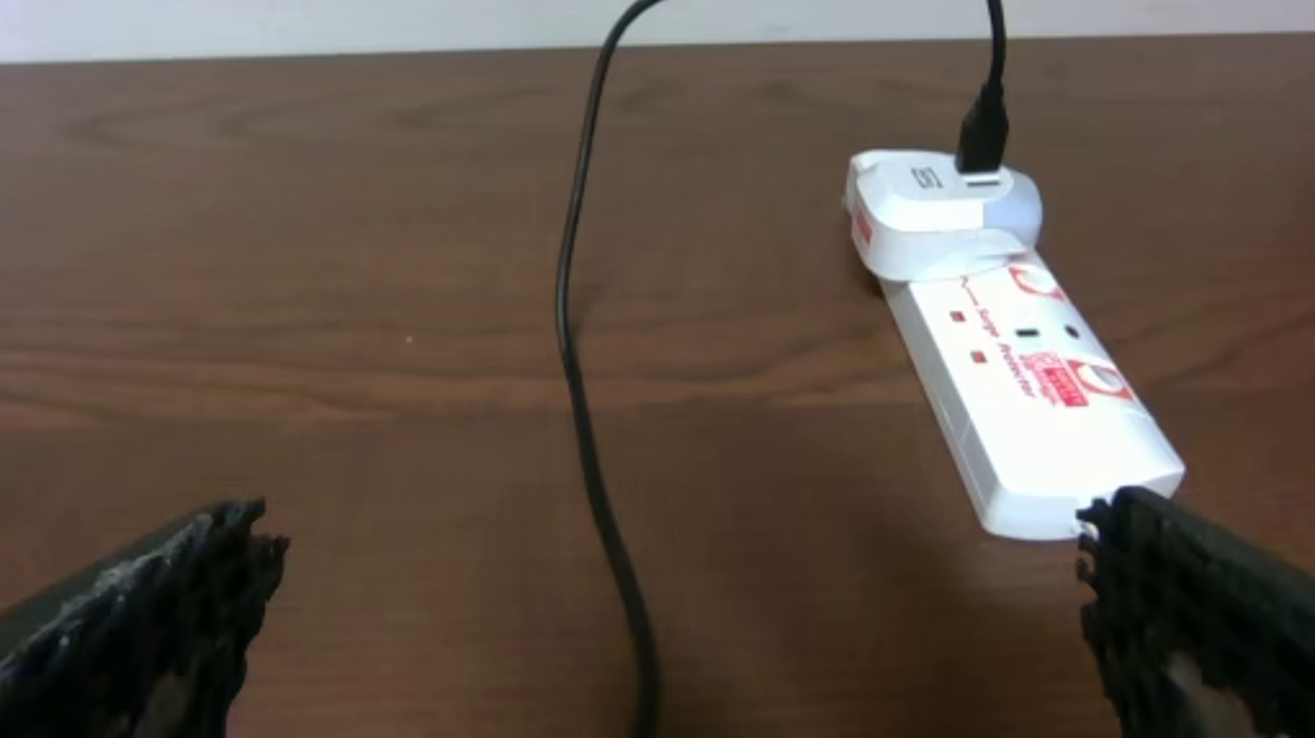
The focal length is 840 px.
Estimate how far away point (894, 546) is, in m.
0.26
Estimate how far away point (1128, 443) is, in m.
0.25
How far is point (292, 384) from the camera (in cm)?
32.4
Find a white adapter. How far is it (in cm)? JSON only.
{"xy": [1053, 433], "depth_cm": 25.9}
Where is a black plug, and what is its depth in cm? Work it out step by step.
Pixel: (984, 132)
Edge pixels: (975, 173), (995, 80)
Apparent size = sqrt((995 - 975)^2 + (173 - 80)^2) = 95 px
Physical size: about 3.6 cm
Depth = focal length * physical size / apparent size = 840 * 3.6 / 95 = 31.8 cm
